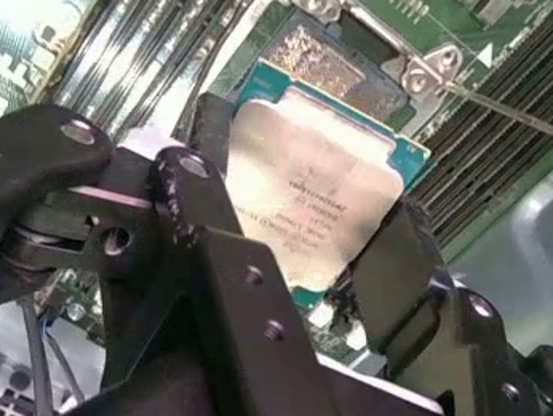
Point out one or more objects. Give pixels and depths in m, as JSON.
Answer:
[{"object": "cpu", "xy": [315, 188], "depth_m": 0.144}, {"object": "socket", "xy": [315, 55], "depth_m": 0.220}]

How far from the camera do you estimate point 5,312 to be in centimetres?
30.1

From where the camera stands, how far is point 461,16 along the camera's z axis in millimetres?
217

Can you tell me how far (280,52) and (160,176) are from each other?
0.409 feet

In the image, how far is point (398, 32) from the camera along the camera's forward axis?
0.220 meters

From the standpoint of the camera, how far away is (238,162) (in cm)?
14.0

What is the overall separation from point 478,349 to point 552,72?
0.508 ft

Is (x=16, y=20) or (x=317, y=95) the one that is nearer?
(x=317, y=95)

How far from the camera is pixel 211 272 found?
0.271 feet

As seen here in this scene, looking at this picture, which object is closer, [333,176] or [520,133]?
[333,176]

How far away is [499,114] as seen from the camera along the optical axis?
233 millimetres

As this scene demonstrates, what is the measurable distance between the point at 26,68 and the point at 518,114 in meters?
0.180

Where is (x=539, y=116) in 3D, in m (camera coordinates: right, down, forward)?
(0.096, -0.034, 0.233)

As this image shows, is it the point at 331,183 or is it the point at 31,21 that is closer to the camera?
the point at 331,183

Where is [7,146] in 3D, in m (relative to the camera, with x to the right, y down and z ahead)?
(-0.039, -0.009, 0.091)

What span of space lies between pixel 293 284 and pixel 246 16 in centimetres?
10.3

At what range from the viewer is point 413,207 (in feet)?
0.483

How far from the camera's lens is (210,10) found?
0.700ft
